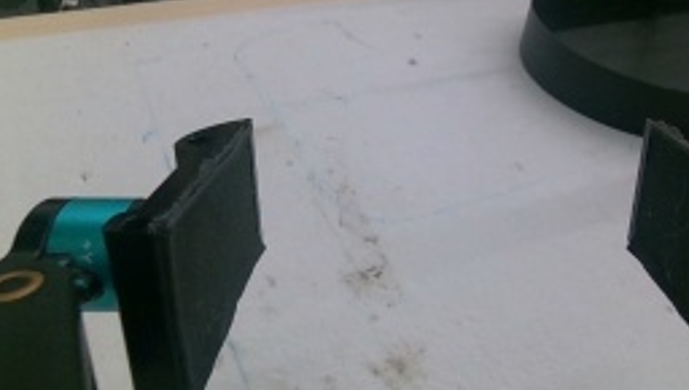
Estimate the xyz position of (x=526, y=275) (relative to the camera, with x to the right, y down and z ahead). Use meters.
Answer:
(0.069, 0.030, 0.218)

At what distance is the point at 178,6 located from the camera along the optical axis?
378mm

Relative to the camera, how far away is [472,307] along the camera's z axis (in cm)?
20.7

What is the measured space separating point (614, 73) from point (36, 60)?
302 mm

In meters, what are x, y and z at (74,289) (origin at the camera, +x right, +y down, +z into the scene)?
(-0.030, 0.010, 0.069)

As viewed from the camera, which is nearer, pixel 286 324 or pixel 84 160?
pixel 286 324

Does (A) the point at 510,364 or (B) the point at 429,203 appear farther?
(B) the point at 429,203

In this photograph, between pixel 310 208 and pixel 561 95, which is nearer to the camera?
pixel 310 208

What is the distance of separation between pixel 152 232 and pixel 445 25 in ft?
1.103

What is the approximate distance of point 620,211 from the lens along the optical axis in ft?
0.804

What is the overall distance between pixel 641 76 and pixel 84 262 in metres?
0.338

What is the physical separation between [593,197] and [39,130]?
25.2cm

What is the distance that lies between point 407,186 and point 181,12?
0.690ft

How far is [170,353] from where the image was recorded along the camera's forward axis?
0.077 meters

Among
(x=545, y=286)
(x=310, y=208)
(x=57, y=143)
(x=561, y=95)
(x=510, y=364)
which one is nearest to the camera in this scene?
(x=510, y=364)

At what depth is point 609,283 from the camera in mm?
216

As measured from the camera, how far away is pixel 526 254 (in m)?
0.226

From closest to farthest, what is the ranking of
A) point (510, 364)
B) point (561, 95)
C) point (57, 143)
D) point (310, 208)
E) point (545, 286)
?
point (510, 364)
point (545, 286)
point (310, 208)
point (57, 143)
point (561, 95)

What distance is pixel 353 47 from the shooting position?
0.346m

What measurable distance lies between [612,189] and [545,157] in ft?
0.112

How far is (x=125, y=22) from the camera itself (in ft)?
1.184

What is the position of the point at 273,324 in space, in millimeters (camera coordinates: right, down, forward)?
(-23, 43, 201)

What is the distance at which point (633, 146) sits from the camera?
0.281 meters
